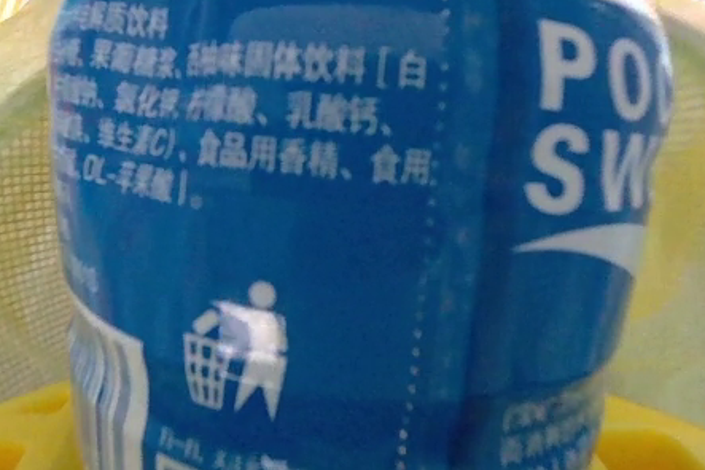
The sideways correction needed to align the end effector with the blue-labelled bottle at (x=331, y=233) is 0.2 cm to the right.
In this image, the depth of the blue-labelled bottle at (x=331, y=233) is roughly 5.8 cm.
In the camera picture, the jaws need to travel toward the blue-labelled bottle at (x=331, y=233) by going up.
